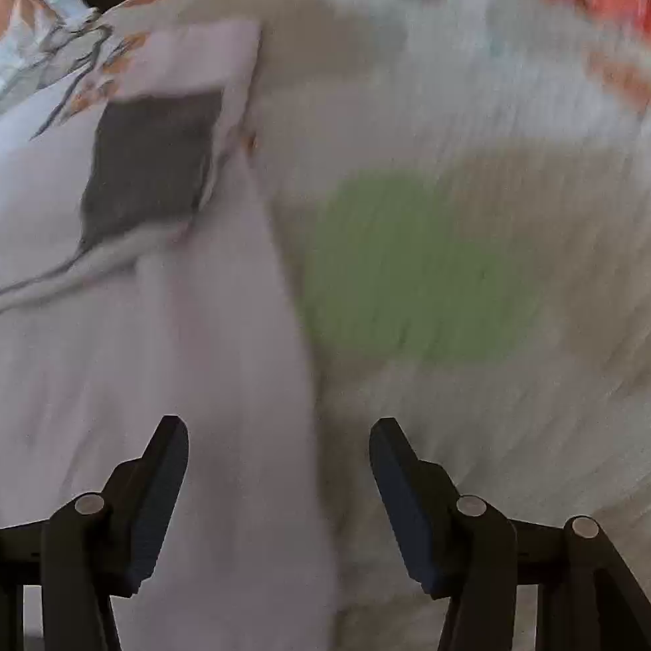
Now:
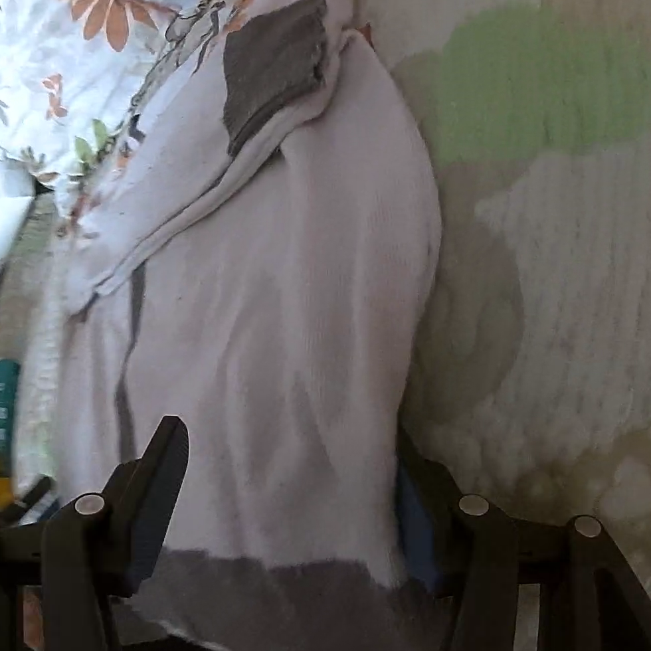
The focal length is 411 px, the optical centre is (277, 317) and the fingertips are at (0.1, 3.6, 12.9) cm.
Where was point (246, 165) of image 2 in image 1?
[97, 266]
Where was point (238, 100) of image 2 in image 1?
[102, 189]
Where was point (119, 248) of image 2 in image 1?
out of view
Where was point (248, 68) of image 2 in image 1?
[121, 157]
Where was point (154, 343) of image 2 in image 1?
out of view
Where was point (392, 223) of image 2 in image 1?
[250, 384]
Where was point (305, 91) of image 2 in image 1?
[177, 212]
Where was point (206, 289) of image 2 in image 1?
[42, 387]
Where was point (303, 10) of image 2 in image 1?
[198, 110]
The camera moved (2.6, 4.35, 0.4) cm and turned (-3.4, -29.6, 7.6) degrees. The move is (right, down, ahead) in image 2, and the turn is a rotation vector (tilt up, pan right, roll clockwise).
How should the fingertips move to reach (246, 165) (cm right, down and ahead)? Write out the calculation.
In image 1: (97, 266)
Lens distortion: significant, but it mostly cancels in the depth
Without the rotation = (97, 266) rotated by (3.4, 29.6, -7.6) degrees = (313, 255)
Parallax in y = 255 - 165 = 90 px
Pixels from centre = 255 - 317 = -62 px
Depth = (focal length * move down - pixels from centre * move ahead) / parallax = (411 * 4.35 - (-62) * 0.4) / 90 = (1787.85 - (-24.8)) / 90 = 1812.65 / 90 = 20.1 cm
Right of the camera ~ -1.6 cm
Down from the camera ~ -7.8 cm
From the fingertips = (right, down, depth) - fingertips = (-1.6, -7.8, 20.1) - (0.1, 3.6, 12.9) = (-1.7, -11.4, 7.2) cm
Would closing now pinch that exact spot? no
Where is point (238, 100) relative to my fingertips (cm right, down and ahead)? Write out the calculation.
In image 1: (102, 189)
Lens distortion: too large to triangulate
Depth by eye ~ 19.5 cm
Right of the camera ~ -2.1 cm
Down from the camera ~ -11.5 cm
From the fingertips = (right, down, depth) - fingertips = (-2.1, -11.5, 19.5) - (0.1, 3.6, 12.9) = (-2.2, -15.1, 6.6) cm
Would closing now pinch that exact spot? no
